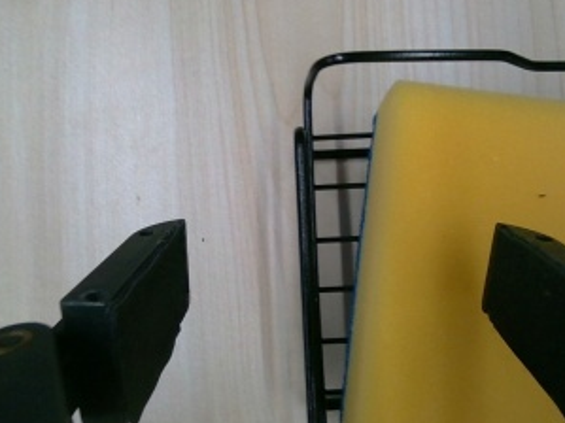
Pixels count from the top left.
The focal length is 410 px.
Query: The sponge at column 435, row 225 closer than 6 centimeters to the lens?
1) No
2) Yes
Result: 1
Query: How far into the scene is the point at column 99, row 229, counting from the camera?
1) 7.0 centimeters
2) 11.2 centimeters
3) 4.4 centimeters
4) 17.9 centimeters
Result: 4
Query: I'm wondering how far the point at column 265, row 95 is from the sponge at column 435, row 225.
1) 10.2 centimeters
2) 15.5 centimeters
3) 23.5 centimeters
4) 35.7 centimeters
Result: 1
